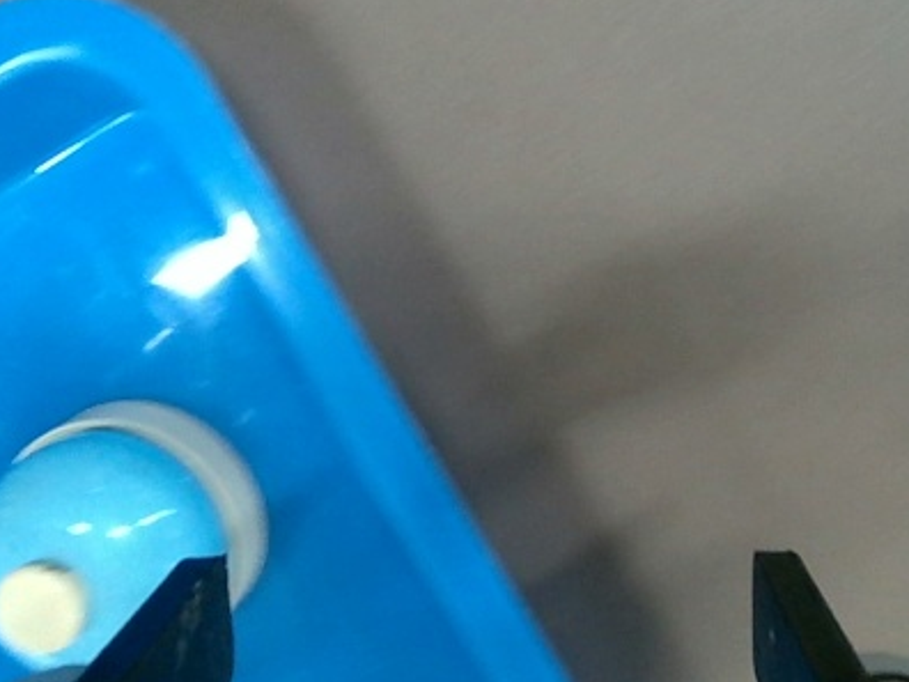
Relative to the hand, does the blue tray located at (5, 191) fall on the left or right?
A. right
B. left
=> B.
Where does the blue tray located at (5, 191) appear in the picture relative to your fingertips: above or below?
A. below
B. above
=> B.
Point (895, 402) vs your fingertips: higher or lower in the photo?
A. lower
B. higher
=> B.
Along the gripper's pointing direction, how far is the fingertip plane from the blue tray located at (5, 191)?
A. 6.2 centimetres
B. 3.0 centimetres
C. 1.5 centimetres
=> A.
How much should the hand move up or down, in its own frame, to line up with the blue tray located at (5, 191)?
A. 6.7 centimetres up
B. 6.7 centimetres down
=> A.
